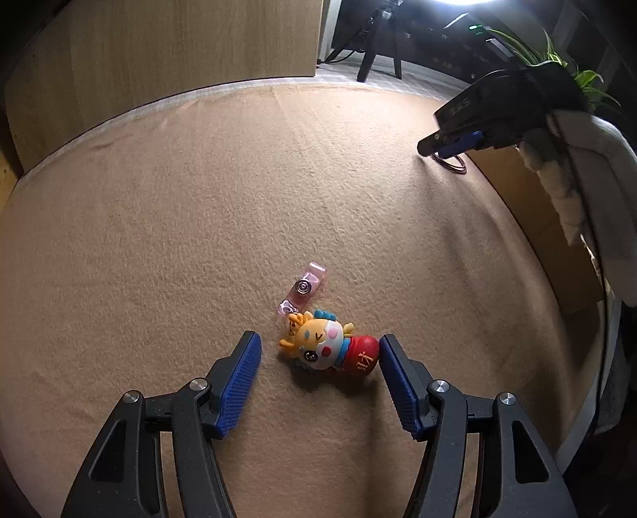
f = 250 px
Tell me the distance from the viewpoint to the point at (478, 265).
0.172 m
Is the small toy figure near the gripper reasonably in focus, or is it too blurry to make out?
The toy figure is reasonably in focus, and its painted face can be made out.
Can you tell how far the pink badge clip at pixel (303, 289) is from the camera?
0.133 m
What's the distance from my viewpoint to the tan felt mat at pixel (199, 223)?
0.150 m
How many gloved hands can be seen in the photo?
One
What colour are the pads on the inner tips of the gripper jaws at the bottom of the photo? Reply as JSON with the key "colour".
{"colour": "blue"}
